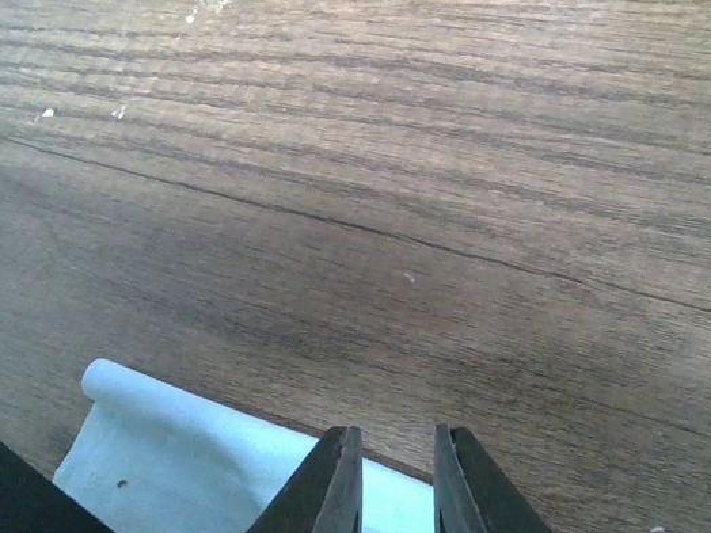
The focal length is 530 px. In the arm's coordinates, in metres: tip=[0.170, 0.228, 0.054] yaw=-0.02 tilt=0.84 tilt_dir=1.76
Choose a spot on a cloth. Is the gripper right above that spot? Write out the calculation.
Cloth: at (175, 468)
Spot straight below the gripper: (435, 464)
Offset right in the image ≈ -0.073 m
Offset up in the image ≈ -0.001 m
Image right, in the arm's axes = (cos(yaw), sin(yaw)) = (cos(-0.02), sin(-0.02)) = (1.000, -0.020)
Image up, in the arm's axes = (-sin(yaw), cos(yaw)) = (0.020, 1.000)
Move = offset right × image right + offset up × image up = -0.073 × (1.000, -0.020) + (-0.001) × (0.020, 1.000) = (-0.073, 0.000) m
Target = tip + move = (0.170, 0.228) + (-0.073, 0.000) = (0.097, 0.228) m
Distance to move = √((-0.073)² + 0.000²) = 0.073 m
Lined up (within 0.02 m)? 0.073 ≥ 0.02, so no
